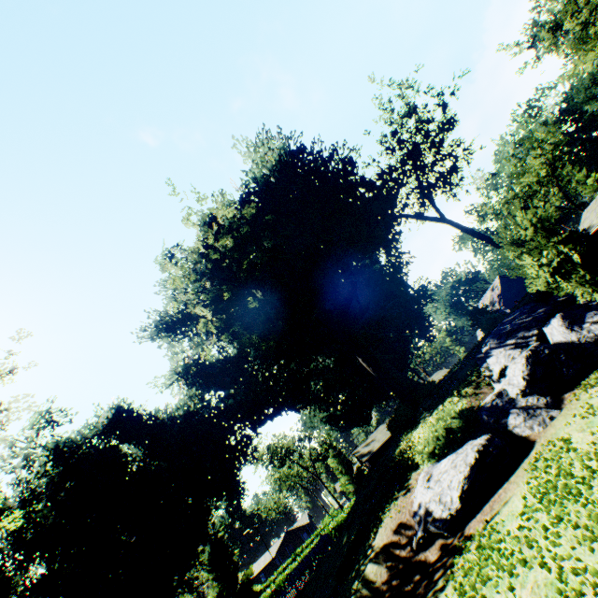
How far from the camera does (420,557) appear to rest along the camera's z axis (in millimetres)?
8758

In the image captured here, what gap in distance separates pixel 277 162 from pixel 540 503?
24742 mm

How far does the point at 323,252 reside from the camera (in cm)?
2972

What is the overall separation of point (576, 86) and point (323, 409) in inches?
2841

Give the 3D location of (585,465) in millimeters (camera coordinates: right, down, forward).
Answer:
(5698, 3319, 5949)

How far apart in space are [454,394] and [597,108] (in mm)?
83597

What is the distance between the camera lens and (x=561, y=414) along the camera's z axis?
941cm

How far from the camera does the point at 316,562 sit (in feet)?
83.7

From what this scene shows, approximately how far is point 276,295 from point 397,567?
56.4 feet

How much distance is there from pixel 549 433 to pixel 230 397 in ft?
88.4

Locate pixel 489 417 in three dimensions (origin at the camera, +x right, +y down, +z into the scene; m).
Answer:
(6.88, 4.28, 10.82)

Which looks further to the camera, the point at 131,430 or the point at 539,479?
the point at 131,430

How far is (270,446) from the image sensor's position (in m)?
53.2

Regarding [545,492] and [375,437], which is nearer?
[545,492]

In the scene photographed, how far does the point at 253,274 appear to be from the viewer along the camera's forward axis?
27.0m

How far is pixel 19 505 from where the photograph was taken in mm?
24844

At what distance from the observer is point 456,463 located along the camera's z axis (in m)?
9.95

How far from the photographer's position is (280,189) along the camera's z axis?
2506cm

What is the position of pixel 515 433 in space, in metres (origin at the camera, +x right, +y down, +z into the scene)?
(7.32, 4.54, 10.12)

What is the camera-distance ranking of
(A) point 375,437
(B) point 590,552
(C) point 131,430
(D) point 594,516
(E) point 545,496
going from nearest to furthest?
(B) point 590,552 < (D) point 594,516 < (E) point 545,496 < (C) point 131,430 < (A) point 375,437

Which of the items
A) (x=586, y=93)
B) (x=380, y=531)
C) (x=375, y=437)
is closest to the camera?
(x=380, y=531)

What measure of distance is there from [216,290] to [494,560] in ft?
78.6

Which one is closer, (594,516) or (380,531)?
(594,516)
